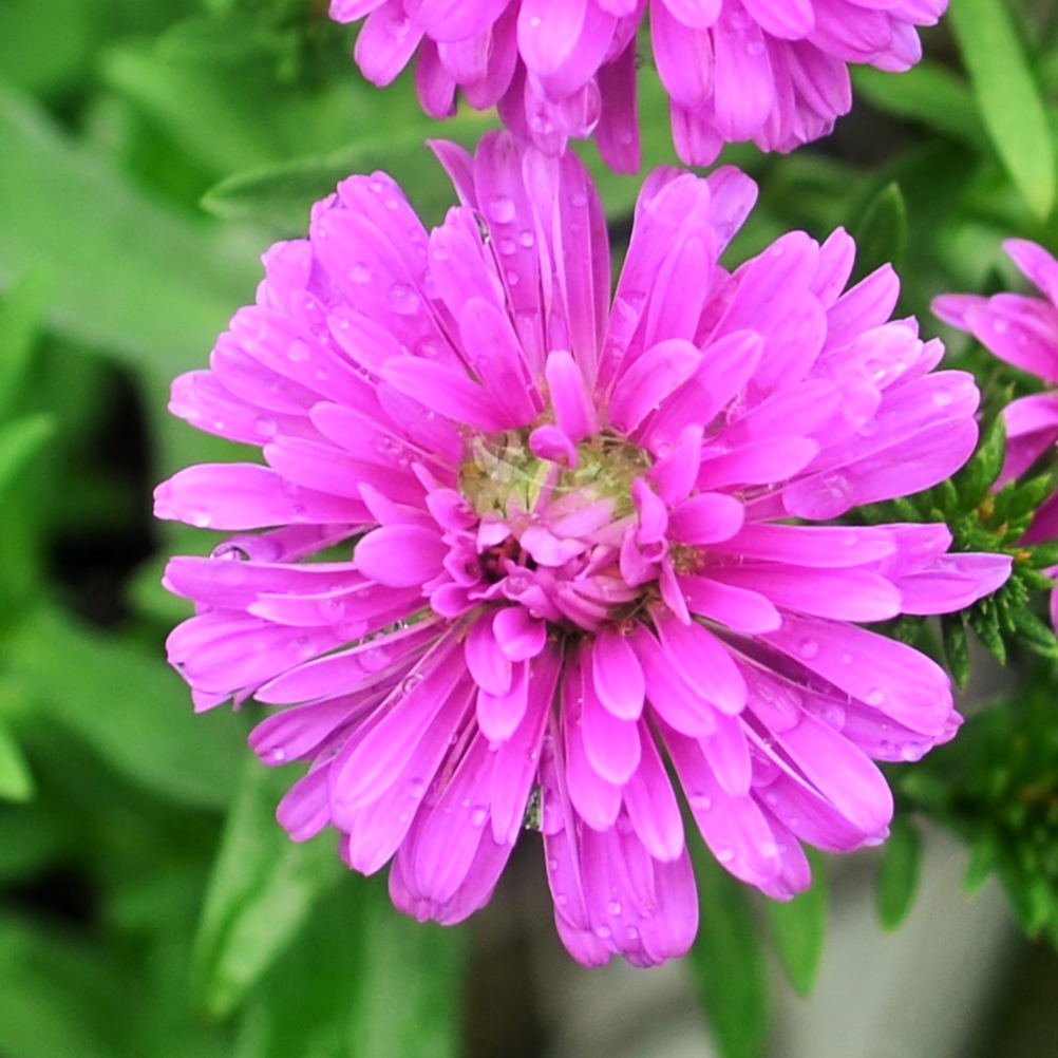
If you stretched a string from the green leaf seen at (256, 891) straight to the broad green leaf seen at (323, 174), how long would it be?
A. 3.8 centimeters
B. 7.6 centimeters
A
